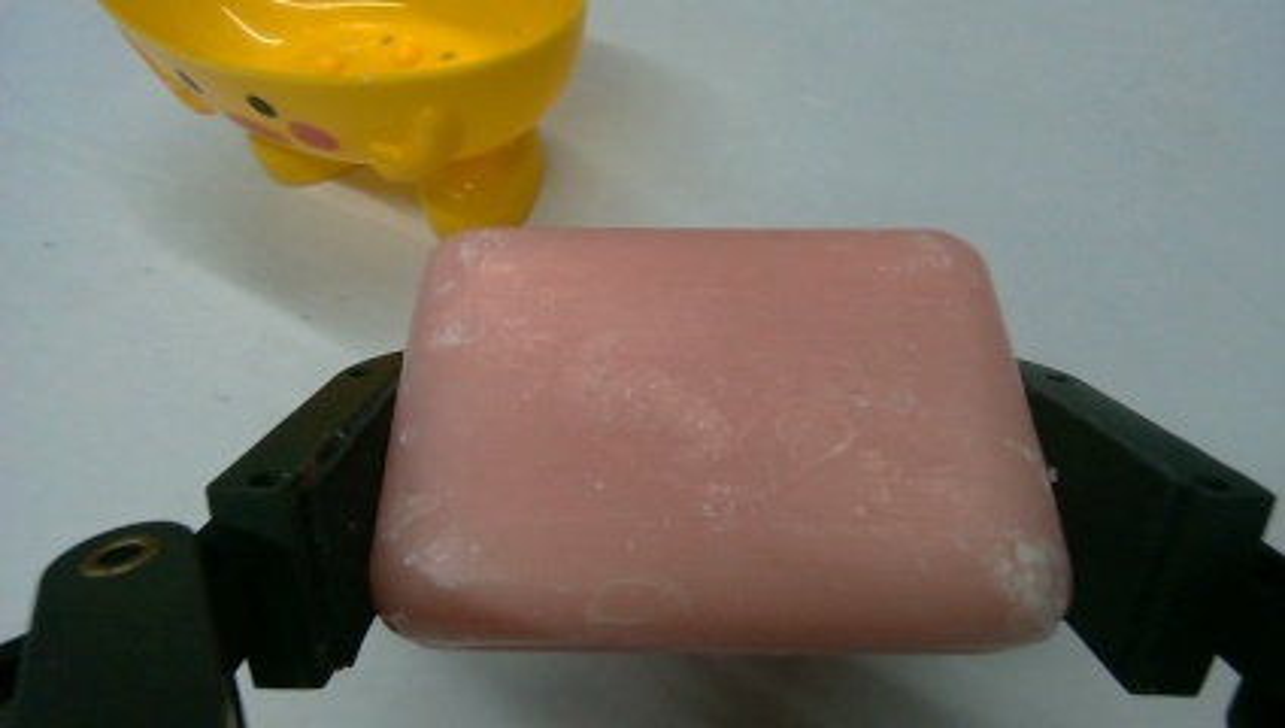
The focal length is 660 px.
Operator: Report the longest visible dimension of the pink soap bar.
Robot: 0.068 m
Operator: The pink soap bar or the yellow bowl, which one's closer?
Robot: the pink soap bar
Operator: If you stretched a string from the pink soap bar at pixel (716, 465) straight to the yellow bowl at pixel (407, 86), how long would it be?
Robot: 0.097 m
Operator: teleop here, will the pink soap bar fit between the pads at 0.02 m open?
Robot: nope
